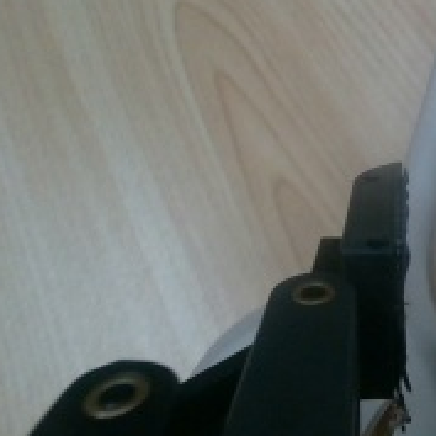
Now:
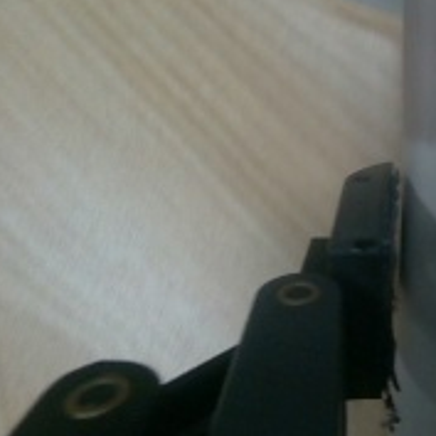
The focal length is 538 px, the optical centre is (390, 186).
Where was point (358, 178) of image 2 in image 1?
on the gripper
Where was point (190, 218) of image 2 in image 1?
out of view
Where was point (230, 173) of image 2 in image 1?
out of view
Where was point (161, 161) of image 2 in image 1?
out of view
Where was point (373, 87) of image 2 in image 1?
out of view
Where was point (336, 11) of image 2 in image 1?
out of view
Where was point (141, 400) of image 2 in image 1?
on the gripper
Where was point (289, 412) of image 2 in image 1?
on the gripper
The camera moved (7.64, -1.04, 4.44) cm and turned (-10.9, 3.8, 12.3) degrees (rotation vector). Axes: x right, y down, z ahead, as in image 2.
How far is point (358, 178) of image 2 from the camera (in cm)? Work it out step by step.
In image 1: it moves with the camera, so can't triangulate
Estimated depth ~ 9.5 cm
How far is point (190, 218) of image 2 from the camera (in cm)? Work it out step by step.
In image 1: out of view, so can't triangulate
Estimated depth ~ 12.0 cm
